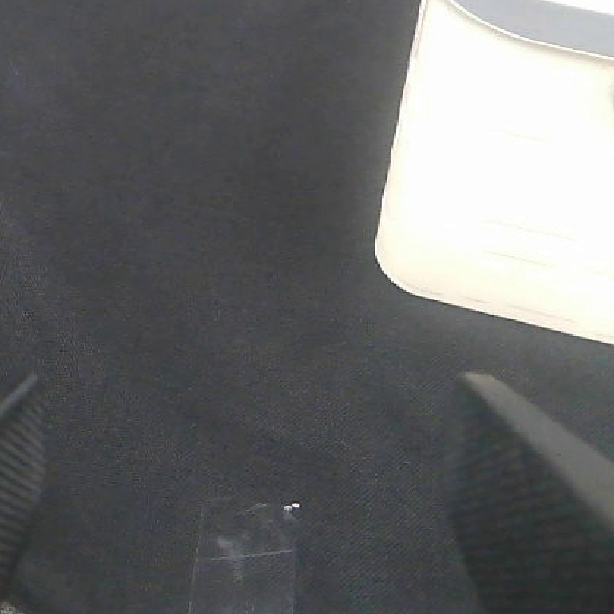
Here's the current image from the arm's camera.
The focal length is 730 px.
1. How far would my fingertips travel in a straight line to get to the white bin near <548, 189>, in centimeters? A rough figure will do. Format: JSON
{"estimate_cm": 25}
